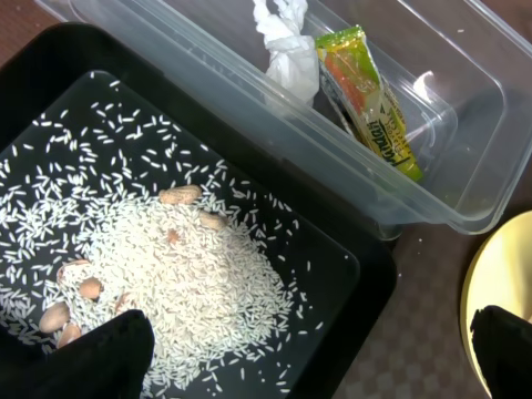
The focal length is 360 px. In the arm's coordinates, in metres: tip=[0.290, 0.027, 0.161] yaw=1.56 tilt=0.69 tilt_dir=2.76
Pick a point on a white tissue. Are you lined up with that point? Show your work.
White tissue: pixel (286, 50)
Spot straight below the gripper: (239, 288)
Error right in the picture ~ 0.023 m
Error up in the picture ~ 0.165 m
Picture right, in the arm's axes = (cos(yaw), sin(yaw)) = (cos(1.56), sin(1.56)) = (0.011, 1.000)
Picture up, in the arm's axes = (-sin(yaw), cos(yaw)) = (-1.000, 0.011)
Move = error right * picture right + error up * picture up = 0.023 * (0.011, 1.000) + 0.165 * (-1.000, 0.011) = (-0.165, 0.025) m
Goal = tip + move = (0.290, 0.027) + (-0.165, 0.025) = (0.125, 0.052) m
Length of the move = sqrt((-0.165)**2 + 0.025**2) = 0.167 m
Lined up (within 0.02 m)? 0.167 >= 0.02, so no
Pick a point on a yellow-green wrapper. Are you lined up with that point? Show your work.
Yellow-green wrapper: pixel (368, 101)
Spot straight below the gripper: (239, 288)
Error right in the picture ~ 0.090 m
Error up in the picture ~ 0.141 m
Picture right, in the arm's axes = (cos(yaw), sin(yaw)) = (cos(1.56), sin(1.56)) = (0.011, 1.000)
Picture up, in the arm's axes = (-sin(yaw), cos(yaw)) = (-1.000, 0.011)
Move = error right * picture right + error up * picture up = 0.090 * (0.011, 1.000) + 0.141 * (-1.000, 0.011) = (-0.140, 0.092) m
Goal = tip + move = (0.290, 0.027) + (-0.140, 0.092) = (0.150, 0.119) m
Length of the move = sqrt((-0.140)**2 + 0.092**2) = 0.168 m
Lined up (within 0.02 m)? 0.168 >= 0.02, so no
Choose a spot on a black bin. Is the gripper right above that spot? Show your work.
Black bin: pixel (19, 67)
Spot straight below the gripper: (239, 288)
Error right in the picture ~ -0.135 m
Error up in the picture ~ 0.130 m
Picture right, in the arm's axes = (cos(yaw), sin(yaw)) = (cos(1.56), sin(1.56)) = (0.011, 1.000)
Picture up, in the arm's axes = (-sin(yaw), cos(yaw)) = (-1.000, 0.011)
Move = error right * picture right + error up * picture up = -0.135 * (0.011, 1.000) + 0.130 * (-1.000, 0.011) = (-0.131, -0.134) m
Goal = tip + move = (0.290, 0.027) + (-0.131, -0.134) = (0.159, -0.107) m
Length of the move = sqrt((-0.131)**2 + (-0.134)**2) = 0.187 m
Lined up (within 0.02 m)? 0.187 >= 0.02, so no
